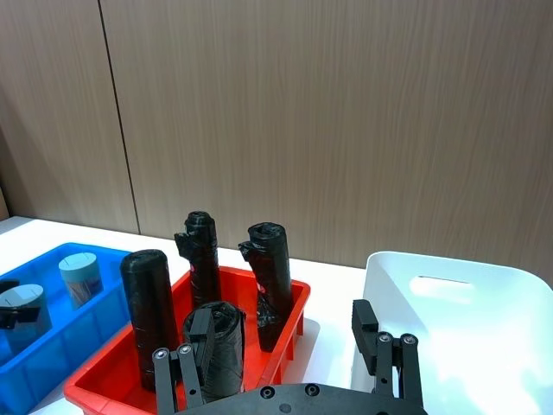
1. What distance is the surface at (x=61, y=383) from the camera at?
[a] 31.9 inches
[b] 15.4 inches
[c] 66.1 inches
[b] 15.4 inches
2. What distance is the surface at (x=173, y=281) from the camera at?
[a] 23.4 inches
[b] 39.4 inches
[a] 23.4 inches
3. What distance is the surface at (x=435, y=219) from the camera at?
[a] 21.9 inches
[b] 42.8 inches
[a] 21.9 inches
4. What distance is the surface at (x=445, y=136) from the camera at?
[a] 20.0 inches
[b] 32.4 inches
[a] 20.0 inches
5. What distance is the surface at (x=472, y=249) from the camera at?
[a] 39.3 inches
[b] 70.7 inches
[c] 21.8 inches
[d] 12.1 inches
[c] 21.8 inches
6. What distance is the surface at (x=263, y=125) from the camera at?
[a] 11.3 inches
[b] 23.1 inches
[b] 23.1 inches
